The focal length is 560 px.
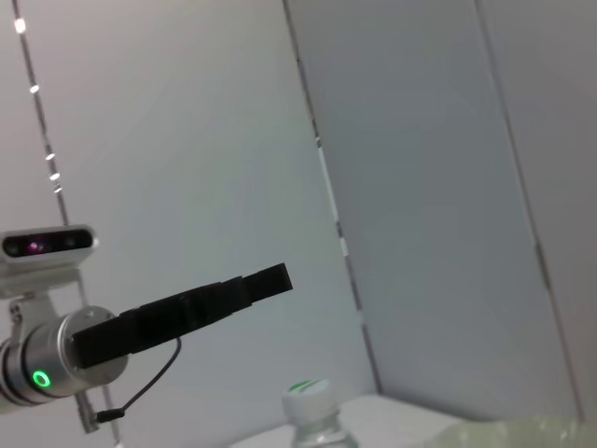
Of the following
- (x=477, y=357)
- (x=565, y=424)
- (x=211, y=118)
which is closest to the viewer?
(x=565, y=424)

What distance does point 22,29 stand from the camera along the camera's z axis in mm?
781

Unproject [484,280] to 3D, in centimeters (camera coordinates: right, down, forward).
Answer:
(20.3, 6.2, 64.2)

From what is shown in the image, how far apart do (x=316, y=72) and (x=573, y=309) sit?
0.533 meters

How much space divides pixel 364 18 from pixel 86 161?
426mm

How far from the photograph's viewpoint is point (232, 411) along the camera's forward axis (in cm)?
83.3

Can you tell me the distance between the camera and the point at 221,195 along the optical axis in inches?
33.75

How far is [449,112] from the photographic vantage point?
0.640 metres

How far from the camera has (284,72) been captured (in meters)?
0.921

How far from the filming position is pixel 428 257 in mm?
728

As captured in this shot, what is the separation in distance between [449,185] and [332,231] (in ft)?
0.959

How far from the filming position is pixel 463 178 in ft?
2.101

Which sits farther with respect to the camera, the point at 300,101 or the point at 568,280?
the point at 300,101

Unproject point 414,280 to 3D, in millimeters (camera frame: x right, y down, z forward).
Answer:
(149, 74, 767)

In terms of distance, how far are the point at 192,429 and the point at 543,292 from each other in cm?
51.5

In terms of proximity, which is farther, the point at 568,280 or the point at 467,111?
the point at 467,111

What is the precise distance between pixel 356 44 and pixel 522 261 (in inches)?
14.93

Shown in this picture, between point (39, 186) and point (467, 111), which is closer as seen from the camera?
point (467, 111)

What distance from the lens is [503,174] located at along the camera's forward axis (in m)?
0.585

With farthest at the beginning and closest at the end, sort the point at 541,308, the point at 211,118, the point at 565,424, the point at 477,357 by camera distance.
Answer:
the point at 211,118 > the point at 477,357 > the point at 541,308 > the point at 565,424

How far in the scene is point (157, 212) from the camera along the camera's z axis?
2.684ft

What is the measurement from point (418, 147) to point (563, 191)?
21.2 cm

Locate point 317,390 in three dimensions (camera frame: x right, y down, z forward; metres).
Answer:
(0.008, 0.098, 0.336)
